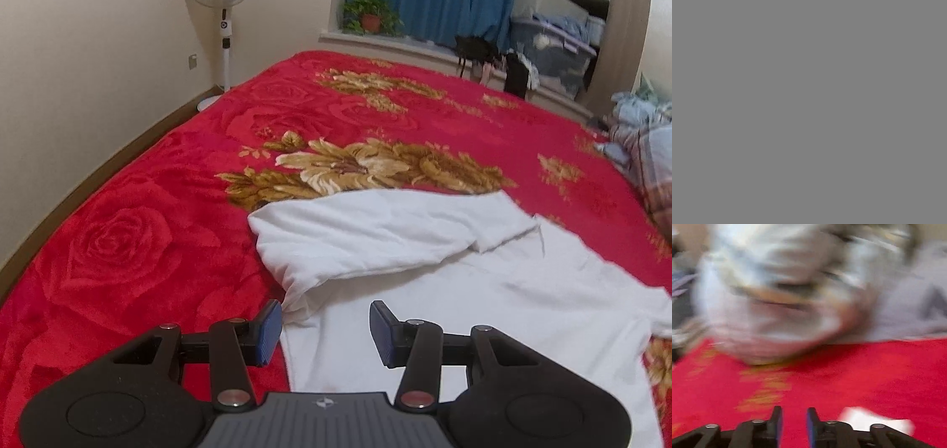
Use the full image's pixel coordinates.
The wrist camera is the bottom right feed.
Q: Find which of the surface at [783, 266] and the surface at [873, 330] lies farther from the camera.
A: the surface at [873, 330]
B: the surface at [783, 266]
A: A: the surface at [873, 330]
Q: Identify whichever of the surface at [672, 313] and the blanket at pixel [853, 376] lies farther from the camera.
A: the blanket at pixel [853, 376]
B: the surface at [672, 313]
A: B: the surface at [672, 313]
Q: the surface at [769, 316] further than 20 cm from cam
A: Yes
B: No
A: A: Yes
